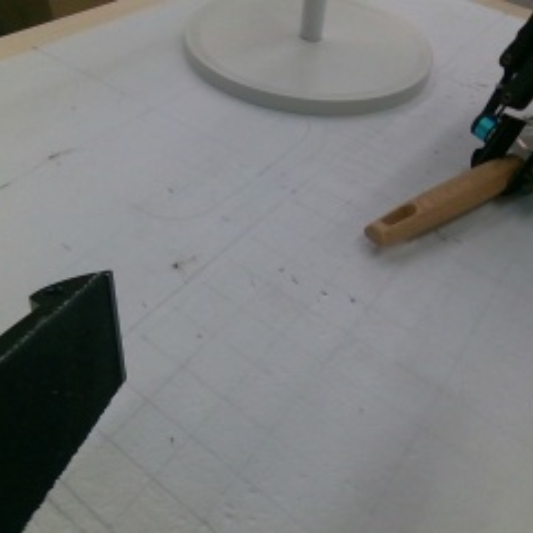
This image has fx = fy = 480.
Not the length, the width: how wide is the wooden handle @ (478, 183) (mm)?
The span of the wooden handle @ (478, 183) from edge to edge is 21 mm.
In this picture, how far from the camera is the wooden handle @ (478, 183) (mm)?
In camera coordinates, the wooden handle @ (478, 183) has a depth of 287 mm.
